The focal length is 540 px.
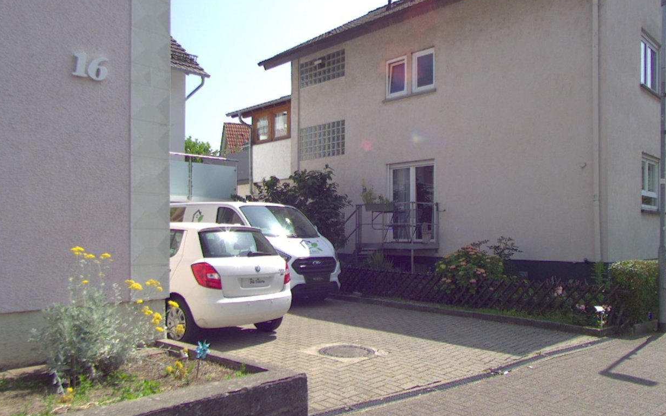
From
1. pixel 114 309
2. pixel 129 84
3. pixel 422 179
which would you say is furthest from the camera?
pixel 422 179

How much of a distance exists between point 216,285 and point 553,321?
498 centimetres

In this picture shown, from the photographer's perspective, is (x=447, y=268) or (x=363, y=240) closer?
(x=447, y=268)

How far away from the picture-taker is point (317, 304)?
395 inches

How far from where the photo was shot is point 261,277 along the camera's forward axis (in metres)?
6.87

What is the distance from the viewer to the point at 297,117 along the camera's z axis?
17.3 metres

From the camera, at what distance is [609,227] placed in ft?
34.9

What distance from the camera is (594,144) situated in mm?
10851

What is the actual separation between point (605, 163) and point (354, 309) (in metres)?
5.72

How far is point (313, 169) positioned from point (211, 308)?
35.2 feet

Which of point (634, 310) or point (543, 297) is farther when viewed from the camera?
point (543, 297)

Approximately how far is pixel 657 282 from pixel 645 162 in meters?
5.24

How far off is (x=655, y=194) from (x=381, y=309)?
27.6 feet

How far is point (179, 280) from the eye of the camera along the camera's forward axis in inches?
257

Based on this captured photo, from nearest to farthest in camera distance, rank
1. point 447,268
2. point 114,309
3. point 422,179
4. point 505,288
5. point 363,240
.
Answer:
point 114,309
point 447,268
point 505,288
point 363,240
point 422,179

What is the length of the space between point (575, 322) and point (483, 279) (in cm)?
185

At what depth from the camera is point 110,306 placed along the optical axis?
172 inches

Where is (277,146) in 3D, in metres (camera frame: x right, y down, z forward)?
(-1.98, -2.12, 19.27)

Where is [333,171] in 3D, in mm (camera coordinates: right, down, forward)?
(13, -1055, 16103)

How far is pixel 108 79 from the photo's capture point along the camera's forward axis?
4.97m

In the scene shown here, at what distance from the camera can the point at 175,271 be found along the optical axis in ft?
21.7

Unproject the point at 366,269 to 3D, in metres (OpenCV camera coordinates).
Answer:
(0.70, 1.24, 11.25)

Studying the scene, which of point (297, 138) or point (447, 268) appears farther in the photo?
point (297, 138)
